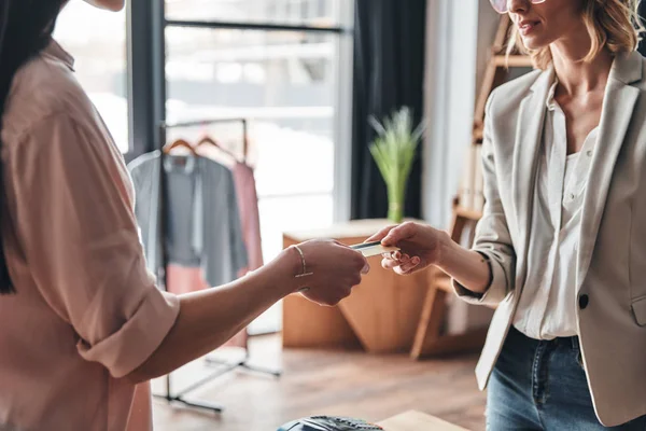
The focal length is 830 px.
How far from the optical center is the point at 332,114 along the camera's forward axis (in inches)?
186

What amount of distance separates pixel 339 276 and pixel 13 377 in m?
0.47

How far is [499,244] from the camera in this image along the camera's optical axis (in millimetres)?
1728

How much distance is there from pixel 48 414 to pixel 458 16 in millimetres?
3748

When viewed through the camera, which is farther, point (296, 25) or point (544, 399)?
point (296, 25)

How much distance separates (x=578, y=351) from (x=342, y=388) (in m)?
2.30

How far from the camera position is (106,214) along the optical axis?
3.19 feet

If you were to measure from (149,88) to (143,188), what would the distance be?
0.76 m

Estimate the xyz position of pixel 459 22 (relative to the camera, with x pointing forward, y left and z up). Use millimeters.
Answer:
(4375, -722, 1024)

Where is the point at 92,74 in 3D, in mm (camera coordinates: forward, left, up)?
(4031, 1128, 686)

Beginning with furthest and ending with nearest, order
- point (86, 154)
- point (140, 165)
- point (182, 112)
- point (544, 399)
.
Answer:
point (182, 112), point (140, 165), point (544, 399), point (86, 154)

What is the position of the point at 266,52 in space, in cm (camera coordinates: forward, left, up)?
(445, 30, 88)

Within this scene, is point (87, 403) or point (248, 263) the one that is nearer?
point (87, 403)

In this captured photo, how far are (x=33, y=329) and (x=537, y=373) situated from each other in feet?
3.20

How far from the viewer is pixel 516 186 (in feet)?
5.43

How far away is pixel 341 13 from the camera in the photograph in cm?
459

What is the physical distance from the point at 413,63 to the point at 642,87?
310cm

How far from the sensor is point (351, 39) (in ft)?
15.0

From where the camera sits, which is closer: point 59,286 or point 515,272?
point 59,286

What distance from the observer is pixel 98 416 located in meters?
1.07

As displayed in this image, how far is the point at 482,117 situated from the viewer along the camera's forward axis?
3934 mm

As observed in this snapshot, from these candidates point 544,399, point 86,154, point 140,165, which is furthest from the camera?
point 140,165

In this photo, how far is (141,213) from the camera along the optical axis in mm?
3551
